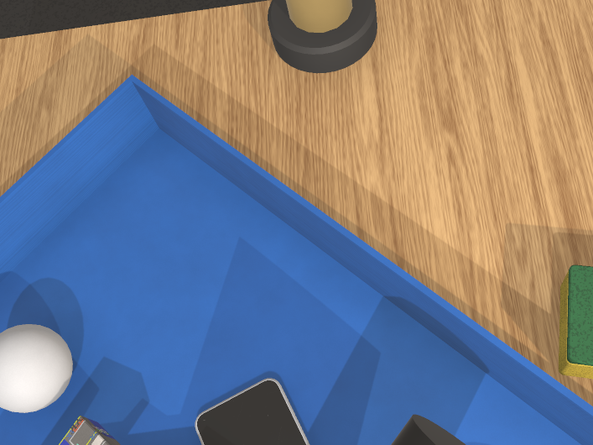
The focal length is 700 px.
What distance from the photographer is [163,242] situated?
60.6 cm

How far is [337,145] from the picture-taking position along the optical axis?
0.625 meters

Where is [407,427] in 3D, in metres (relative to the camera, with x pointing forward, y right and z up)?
(0.394, 0.063, -0.116)

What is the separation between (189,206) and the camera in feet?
2.026

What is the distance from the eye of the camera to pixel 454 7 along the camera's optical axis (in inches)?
26.52

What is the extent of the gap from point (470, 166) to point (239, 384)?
0.866 feet

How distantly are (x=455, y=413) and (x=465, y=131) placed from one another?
0.801 ft

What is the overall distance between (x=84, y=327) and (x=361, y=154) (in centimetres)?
27.9

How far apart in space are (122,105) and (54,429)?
0.272 meters

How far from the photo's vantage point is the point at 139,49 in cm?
71.2

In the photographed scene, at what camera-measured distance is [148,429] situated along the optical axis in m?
0.535

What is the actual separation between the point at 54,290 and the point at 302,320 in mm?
219

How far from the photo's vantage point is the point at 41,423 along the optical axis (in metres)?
0.550

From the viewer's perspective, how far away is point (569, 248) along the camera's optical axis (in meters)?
0.550

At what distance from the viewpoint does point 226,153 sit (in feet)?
1.835

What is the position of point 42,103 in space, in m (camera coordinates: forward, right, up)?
(0.701, -0.253, 0.118)

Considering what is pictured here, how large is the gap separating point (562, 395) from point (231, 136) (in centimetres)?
36.3

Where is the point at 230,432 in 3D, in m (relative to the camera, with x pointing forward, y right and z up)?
(0.516, -0.049, -0.155)
